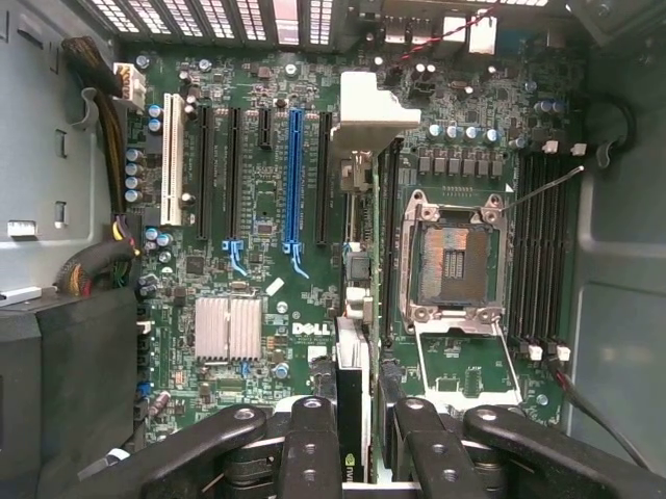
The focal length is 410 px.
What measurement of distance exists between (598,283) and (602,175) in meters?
0.075

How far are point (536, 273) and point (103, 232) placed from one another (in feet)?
0.987

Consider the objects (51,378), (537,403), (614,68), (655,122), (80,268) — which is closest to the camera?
(51,378)

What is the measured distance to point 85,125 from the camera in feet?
0.763

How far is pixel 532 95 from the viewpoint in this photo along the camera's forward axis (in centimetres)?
29.1

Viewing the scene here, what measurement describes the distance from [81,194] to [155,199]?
4.8cm

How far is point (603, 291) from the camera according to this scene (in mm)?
272

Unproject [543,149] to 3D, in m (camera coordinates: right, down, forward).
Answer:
(0.144, -0.072, 0.276)

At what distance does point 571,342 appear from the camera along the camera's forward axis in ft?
0.977

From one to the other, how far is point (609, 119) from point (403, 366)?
221 mm

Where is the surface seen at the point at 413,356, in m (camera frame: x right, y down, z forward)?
(0.059, 0.073, 0.297)

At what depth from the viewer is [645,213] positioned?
244 mm

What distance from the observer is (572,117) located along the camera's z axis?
294 millimetres

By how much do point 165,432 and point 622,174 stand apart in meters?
0.356

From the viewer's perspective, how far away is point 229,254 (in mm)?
283

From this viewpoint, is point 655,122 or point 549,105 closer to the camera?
point 655,122

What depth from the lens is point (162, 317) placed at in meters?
0.285

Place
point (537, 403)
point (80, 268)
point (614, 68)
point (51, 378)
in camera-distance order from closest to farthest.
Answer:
point (51, 378) → point (80, 268) → point (614, 68) → point (537, 403)

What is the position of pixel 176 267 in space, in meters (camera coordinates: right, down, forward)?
(-0.108, 0.009, 0.283)

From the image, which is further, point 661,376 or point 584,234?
point 584,234

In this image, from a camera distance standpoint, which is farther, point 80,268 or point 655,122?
point 655,122

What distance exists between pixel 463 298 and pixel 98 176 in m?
0.258

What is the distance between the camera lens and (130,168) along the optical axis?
0.891ft
